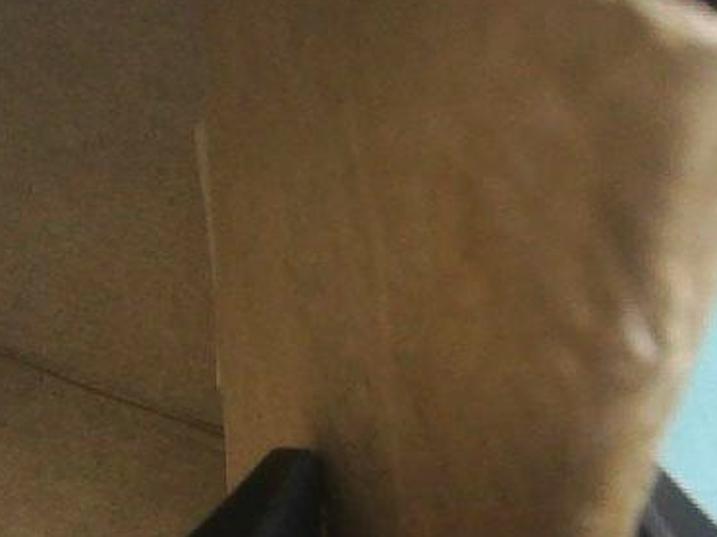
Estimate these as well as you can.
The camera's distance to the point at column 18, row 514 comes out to 9 inches.
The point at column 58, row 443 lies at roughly 10 inches from the camera.
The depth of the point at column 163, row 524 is 9 inches.
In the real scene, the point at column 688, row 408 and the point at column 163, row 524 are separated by 5 inches, point to point.
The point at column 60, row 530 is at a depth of 9 inches.
